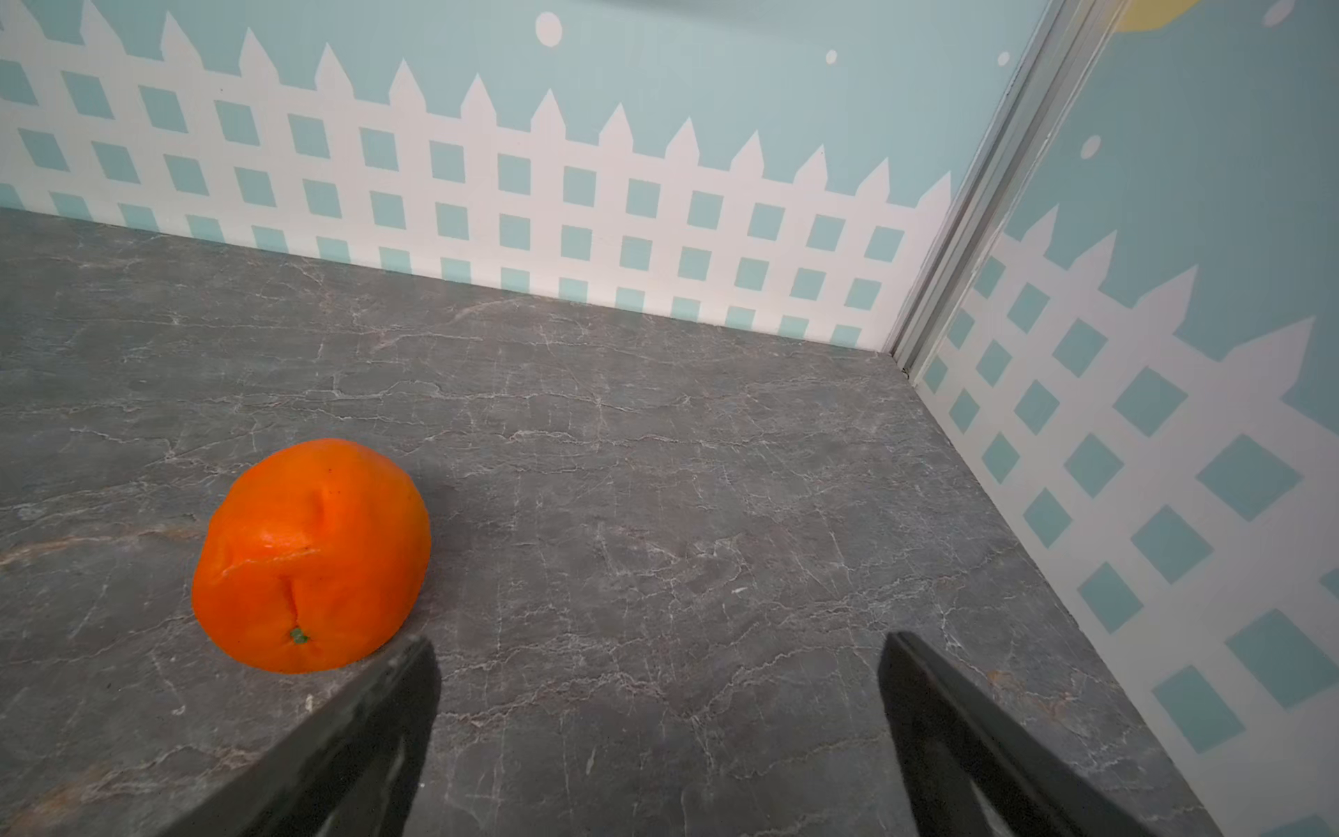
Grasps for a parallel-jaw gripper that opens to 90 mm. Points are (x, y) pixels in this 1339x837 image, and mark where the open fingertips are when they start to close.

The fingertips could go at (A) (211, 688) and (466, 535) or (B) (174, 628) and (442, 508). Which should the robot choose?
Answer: B

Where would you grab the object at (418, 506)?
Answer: [[163, 622], [444, 500]]

